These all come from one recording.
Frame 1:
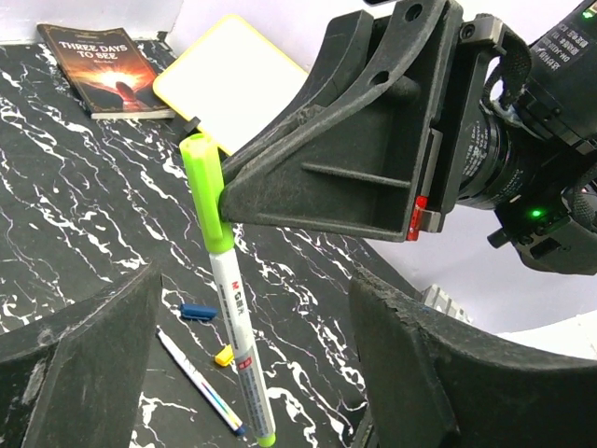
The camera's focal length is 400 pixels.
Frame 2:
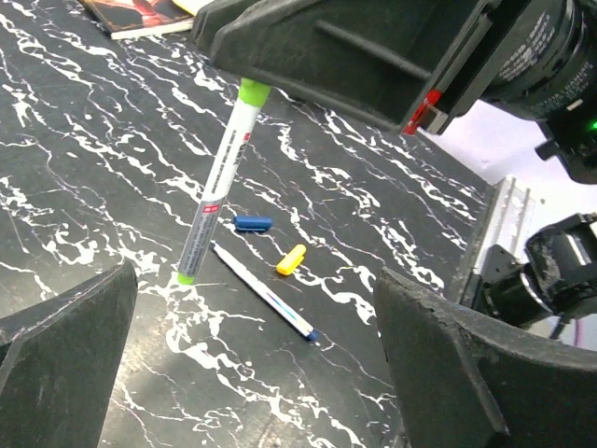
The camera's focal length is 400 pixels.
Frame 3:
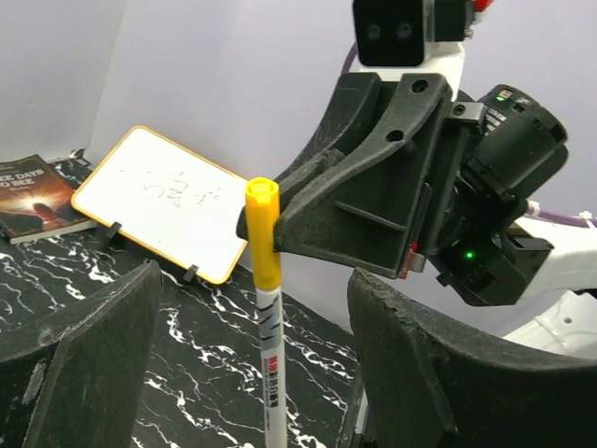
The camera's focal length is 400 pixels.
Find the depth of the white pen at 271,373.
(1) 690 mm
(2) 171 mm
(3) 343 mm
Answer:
(2) 171 mm
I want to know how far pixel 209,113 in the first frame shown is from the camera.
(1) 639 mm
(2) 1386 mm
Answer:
(1) 639 mm
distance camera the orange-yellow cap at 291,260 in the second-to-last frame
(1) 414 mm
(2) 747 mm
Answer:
(1) 414 mm
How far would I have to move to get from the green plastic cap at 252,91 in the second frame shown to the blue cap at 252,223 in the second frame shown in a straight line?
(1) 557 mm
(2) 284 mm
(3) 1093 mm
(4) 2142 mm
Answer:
(2) 284 mm
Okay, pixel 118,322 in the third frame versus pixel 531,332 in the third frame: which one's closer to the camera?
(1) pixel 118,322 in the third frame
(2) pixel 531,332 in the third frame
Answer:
(1) pixel 118,322 in the third frame
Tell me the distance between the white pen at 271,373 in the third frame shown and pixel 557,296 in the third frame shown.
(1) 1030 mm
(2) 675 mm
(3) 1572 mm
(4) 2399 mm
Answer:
(2) 675 mm
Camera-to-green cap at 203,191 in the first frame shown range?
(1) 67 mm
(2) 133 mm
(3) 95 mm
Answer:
(2) 133 mm
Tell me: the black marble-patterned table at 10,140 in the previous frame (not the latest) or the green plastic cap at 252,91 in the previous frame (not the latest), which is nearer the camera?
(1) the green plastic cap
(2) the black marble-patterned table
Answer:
(1) the green plastic cap
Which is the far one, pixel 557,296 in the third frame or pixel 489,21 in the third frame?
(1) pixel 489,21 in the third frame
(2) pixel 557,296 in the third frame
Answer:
(2) pixel 557,296 in the third frame
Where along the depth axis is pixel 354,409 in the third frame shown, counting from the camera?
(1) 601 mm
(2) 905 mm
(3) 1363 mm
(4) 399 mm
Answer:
(1) 601 mm
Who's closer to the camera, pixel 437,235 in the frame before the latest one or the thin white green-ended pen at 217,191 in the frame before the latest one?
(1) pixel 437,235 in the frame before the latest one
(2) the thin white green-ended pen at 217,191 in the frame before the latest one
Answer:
(2) the thin white green-ended pen at 217,191 in the frame before the latest one
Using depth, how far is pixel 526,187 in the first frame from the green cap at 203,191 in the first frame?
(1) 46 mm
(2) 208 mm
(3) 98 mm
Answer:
(2) 208 mm
